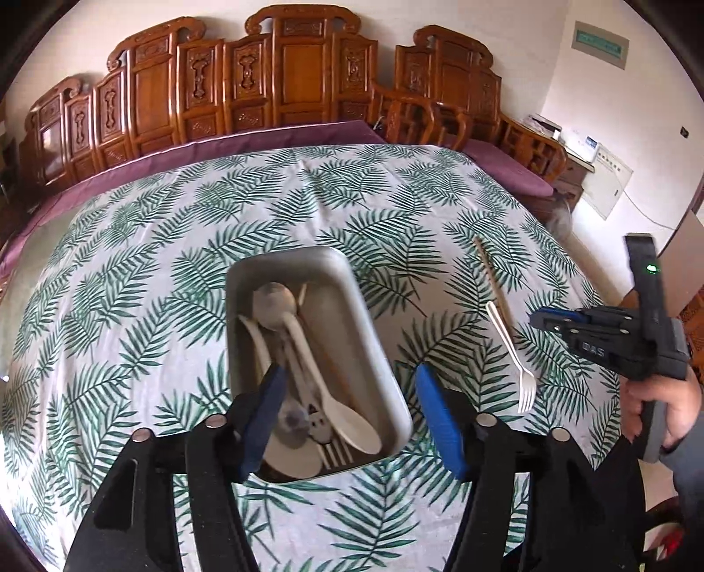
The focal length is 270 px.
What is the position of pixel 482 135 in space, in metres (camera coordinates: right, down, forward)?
(0.789, -0.989, 1.269)

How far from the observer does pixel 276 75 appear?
0.855 meters

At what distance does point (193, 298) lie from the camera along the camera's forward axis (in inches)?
11.26

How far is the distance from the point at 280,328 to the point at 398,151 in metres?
0.576

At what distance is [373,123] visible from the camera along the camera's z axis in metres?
1.068

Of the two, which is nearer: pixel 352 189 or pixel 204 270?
pixel 204 270

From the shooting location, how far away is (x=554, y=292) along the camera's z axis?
36.3 cm

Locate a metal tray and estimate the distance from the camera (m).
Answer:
(371, 336), 0.228 m

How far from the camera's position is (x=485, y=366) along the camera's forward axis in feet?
0.887

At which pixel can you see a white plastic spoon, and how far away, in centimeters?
(352, 429), 20.3 centimeters

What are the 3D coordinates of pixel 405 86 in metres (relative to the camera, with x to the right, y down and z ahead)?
(0.270, -1.066, 1.029)

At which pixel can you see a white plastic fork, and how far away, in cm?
(513, 348), 28.0 cm

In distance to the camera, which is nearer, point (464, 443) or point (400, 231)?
point (464, 443)

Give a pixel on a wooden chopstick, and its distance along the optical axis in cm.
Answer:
(489,269), 37.3 cm

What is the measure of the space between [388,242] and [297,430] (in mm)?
276

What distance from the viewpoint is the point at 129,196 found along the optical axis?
1.388 ft

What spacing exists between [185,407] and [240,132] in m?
1.202

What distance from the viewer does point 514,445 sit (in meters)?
0.065

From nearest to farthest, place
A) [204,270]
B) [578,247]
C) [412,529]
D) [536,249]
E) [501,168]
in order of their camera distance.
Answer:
1. [412,529]
2. [204,270]
3. [536,249]
4. [501,168]
5. [578,247]

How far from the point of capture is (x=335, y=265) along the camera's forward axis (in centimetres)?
28.9

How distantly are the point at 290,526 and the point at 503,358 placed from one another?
28.3 cm
